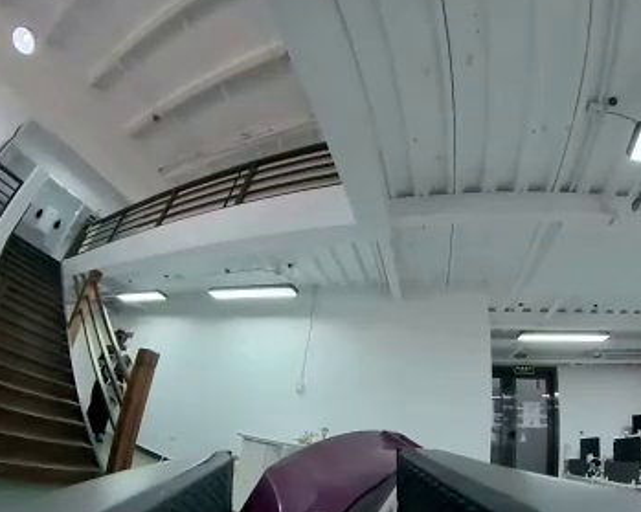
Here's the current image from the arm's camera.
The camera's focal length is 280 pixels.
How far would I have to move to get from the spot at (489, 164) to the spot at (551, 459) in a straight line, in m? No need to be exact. Around 5.20 meters
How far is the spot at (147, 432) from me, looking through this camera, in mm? Around 2966 millimeters
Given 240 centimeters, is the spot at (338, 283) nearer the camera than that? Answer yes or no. No
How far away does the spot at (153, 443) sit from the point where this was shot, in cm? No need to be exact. Around 285 centimeters
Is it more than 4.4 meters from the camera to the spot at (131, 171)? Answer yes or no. Yes
